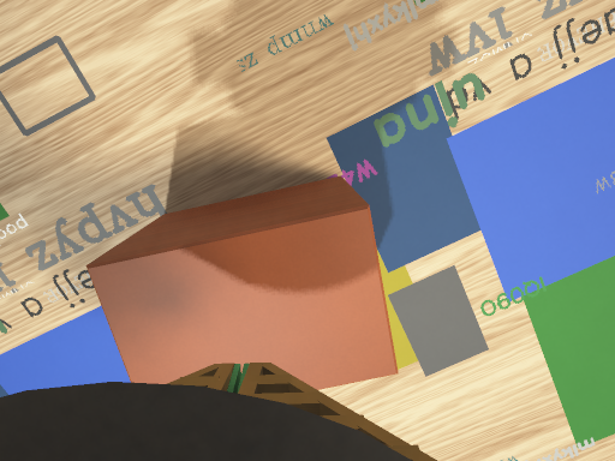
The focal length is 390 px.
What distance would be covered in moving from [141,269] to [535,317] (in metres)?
0.192

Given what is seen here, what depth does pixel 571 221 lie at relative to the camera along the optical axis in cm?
18.9

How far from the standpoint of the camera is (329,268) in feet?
0.377

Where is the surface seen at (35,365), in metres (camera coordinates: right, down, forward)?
(-0.140, 0.070, 0.200)

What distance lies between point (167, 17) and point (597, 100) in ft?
0.629

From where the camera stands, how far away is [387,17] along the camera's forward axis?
0.537ft

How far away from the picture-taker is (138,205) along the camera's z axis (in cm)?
18.0

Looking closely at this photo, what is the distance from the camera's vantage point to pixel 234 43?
0.539 feet

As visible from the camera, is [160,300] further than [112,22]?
No

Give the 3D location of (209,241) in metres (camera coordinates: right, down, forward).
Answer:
(-0.028, 0.003, 0.112)

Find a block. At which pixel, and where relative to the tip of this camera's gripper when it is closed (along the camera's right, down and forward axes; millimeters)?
[252, 288], offset (-1, -17, 26)

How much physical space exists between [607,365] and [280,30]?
240 mm

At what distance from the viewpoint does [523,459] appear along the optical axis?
0.740ft

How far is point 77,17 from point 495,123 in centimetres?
18.5

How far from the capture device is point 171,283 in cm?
11.5

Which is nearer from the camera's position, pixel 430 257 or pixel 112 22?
pixel 112 22

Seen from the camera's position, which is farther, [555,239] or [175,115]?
[555,239]

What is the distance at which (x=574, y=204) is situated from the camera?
0.187 meters
